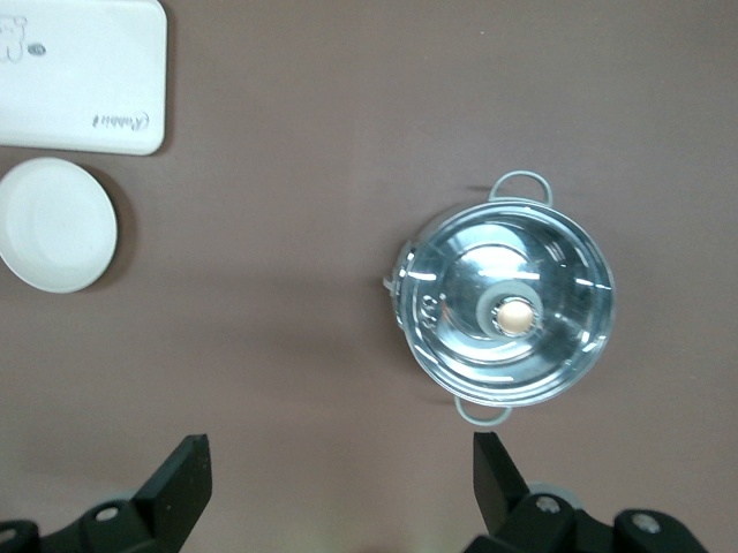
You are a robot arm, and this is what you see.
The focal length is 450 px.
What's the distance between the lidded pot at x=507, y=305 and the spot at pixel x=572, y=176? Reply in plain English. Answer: Roughly 264 mm.
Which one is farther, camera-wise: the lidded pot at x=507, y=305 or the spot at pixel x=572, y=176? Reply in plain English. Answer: I think the spot at pixel x=572, y=176.
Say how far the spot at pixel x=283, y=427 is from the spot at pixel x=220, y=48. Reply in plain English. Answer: I'd say 570 mm.
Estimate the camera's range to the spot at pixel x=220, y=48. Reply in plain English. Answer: The depth is 631 mm.
